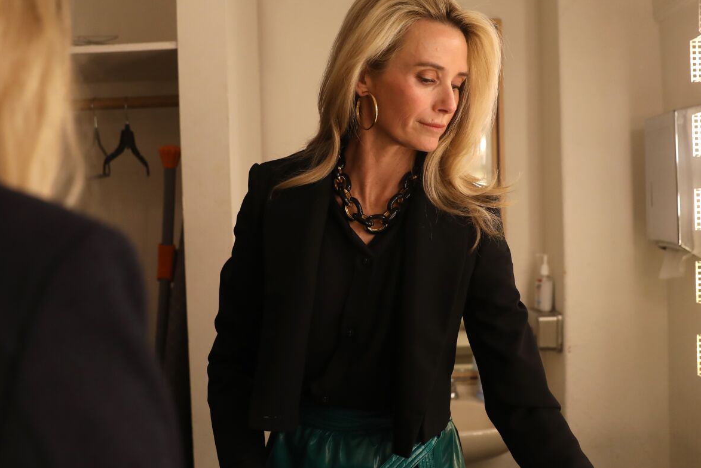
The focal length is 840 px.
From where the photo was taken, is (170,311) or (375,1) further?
(170,311)

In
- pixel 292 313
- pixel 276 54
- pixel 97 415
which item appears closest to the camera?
pixel 97 415

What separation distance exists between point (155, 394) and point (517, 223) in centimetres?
264

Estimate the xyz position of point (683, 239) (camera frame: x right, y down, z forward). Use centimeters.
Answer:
(94, 1, 234)

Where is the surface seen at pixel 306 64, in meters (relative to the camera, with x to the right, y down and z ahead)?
(-0.15, -0.60, 3.01)

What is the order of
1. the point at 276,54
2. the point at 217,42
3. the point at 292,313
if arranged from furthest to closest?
the point at 276,54 > the point at 217,42 > the point at 292,313

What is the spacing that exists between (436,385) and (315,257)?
11.5 inches

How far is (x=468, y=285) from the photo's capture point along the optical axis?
1.44m

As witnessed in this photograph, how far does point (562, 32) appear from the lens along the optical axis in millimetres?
2722

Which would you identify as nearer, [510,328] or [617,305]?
[510,328]

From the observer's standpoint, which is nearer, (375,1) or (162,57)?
(375,1)

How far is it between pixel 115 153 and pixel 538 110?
4.90 feet

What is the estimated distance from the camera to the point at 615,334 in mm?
2763

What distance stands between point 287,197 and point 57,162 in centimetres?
94

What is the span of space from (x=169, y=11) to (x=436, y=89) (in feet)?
5.95

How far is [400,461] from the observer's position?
1.37 m

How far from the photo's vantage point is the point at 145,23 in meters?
3.03

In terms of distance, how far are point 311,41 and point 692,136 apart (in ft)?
4.64

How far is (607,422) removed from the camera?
279cm

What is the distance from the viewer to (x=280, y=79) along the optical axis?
3.02m

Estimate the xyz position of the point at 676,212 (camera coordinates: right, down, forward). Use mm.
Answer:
(924, -60, 2357)

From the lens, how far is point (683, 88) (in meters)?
2.48

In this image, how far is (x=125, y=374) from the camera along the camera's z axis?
467 millimetres
